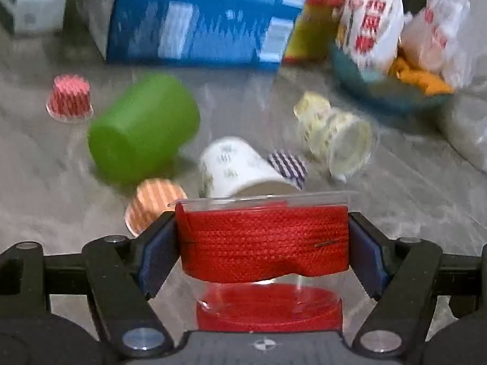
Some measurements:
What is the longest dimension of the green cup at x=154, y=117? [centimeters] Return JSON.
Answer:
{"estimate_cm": 10.2}
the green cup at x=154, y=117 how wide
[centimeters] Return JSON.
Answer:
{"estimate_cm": 6.7}
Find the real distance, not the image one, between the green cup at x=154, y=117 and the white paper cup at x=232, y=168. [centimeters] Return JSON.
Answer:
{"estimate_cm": 8.1}
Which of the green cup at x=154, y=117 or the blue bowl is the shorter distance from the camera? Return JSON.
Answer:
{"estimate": "green cup"}
